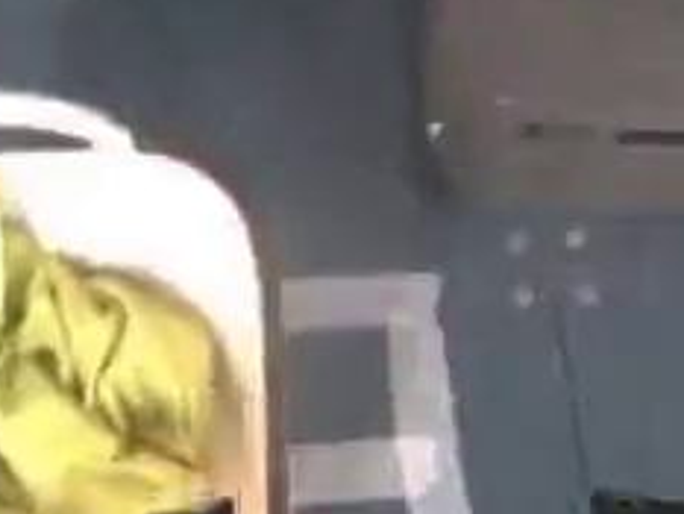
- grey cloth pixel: no grey cloth in view
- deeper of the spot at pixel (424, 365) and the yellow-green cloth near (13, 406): the spot at pixel (424, 365)
